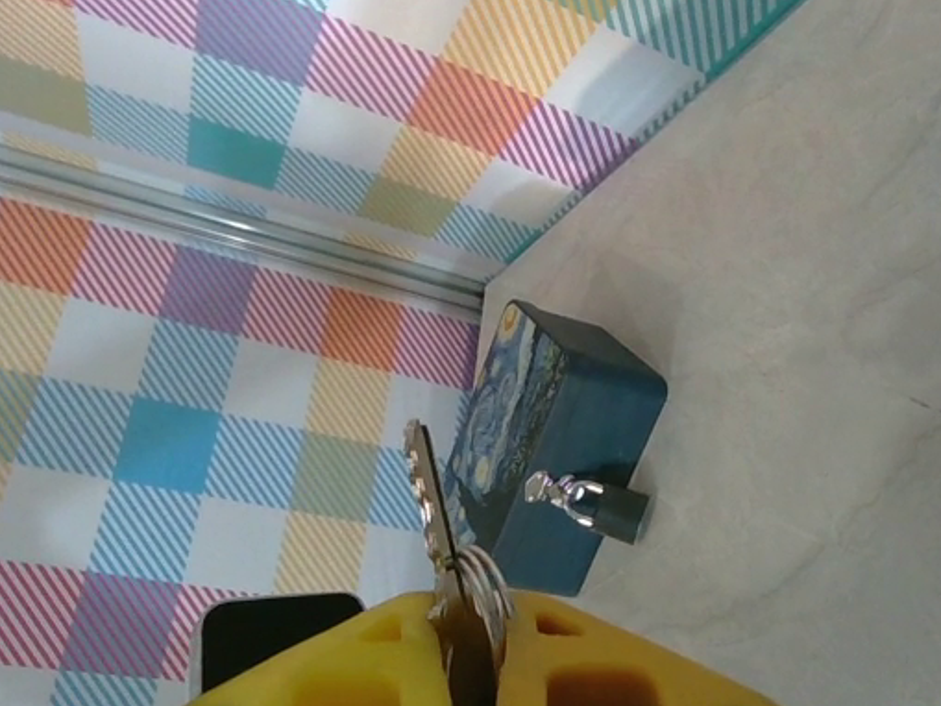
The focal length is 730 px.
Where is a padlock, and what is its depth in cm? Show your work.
Location: (594, 505)
Opposite edges: (525, 482), (645, 521)
Apparent span = √((645 - 525)² + (521 - 482)²) = 126 px
True span ≈ 7.6 cm
Depth = focal length · true span / apparent span = 730 · 7.6 / 126 = 44.0 cm
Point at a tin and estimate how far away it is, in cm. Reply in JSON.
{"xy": [553, 426], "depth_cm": 44.1}
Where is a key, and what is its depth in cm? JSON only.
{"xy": [429, 492], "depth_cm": 8.7}
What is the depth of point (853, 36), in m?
0.375
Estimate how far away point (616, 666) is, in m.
0.072
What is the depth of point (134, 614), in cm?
68.7
